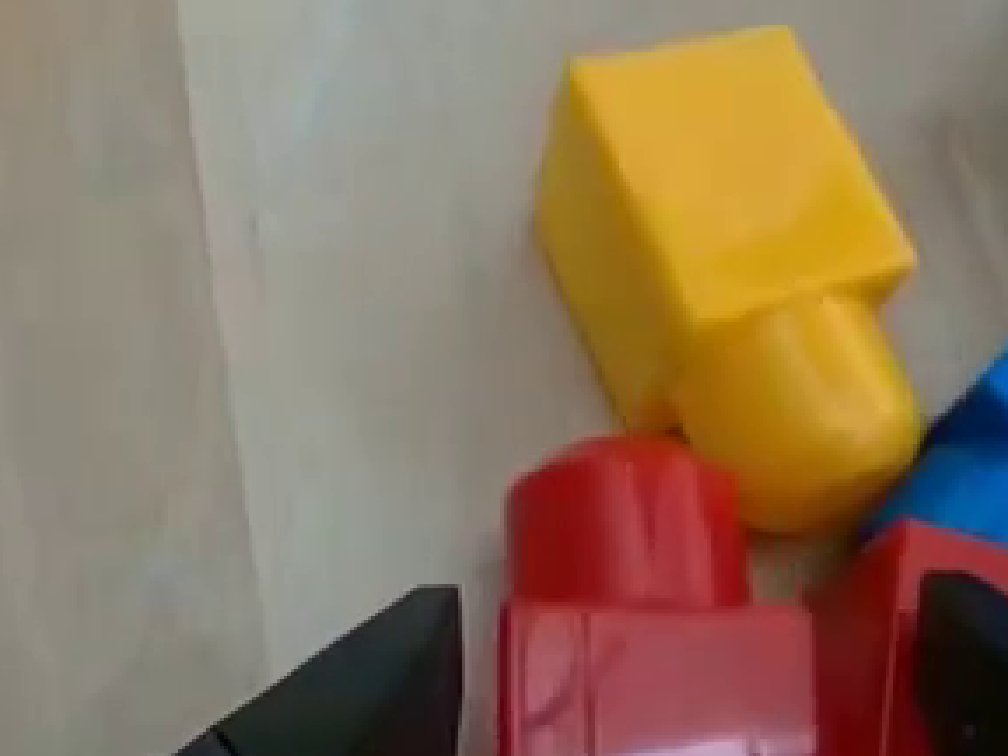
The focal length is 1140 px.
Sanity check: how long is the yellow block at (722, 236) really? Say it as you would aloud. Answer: Fifty-nine millimetres.
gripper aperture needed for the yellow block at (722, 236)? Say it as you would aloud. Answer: Thirty-nine millimetres.
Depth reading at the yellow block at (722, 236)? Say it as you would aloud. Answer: One hundred twenty-three millimetres.
